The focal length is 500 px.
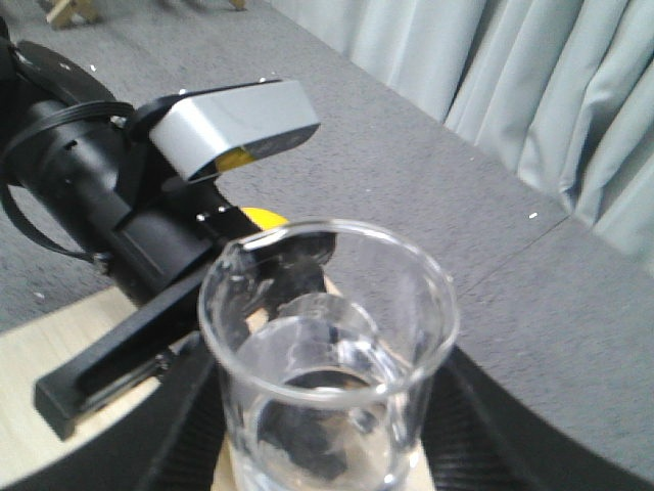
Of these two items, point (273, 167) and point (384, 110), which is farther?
point (384, 110)

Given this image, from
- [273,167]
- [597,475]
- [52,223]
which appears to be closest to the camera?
[597,475]

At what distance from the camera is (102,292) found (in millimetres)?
359

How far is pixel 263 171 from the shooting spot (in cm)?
52.4

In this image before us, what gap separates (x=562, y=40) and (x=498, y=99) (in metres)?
0.089

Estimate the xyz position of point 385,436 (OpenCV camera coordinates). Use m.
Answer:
(0.012, 0.043, 0.108)

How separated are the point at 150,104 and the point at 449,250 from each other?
38.1 cm

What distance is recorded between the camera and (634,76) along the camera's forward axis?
0.479m

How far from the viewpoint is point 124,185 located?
7.58 inches

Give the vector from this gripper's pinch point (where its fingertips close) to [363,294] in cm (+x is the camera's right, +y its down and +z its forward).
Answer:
(0.7, -1.7, 0.8)

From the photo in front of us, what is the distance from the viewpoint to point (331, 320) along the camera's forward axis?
131 millimetres

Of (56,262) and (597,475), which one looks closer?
(597,475)

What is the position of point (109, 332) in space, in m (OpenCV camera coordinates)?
(-0.074, 0.033, 0.168)

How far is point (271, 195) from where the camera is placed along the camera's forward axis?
19.66 inches

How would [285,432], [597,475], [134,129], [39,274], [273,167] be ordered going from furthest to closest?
[273,167]
[39,274]
[134,129]
[285,432]
[597,475]

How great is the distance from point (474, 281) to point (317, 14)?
0.507m

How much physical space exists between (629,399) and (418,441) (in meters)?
0.388

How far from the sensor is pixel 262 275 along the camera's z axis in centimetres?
12.2

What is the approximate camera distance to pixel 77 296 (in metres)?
0.373

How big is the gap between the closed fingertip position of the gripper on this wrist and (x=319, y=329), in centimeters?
1.6

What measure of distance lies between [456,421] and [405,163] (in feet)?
1.712

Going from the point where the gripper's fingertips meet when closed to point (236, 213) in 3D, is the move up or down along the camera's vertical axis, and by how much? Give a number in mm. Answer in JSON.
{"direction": "up", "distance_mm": 41}

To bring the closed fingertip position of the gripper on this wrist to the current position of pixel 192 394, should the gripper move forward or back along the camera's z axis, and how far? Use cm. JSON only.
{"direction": "back", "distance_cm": 3.0}

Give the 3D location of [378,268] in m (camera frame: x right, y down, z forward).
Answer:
(0.011, 0.008, 0.118)

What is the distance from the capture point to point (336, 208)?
50.8 cm

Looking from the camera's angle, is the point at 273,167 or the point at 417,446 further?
the point at 273,167

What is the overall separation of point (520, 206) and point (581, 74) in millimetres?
152
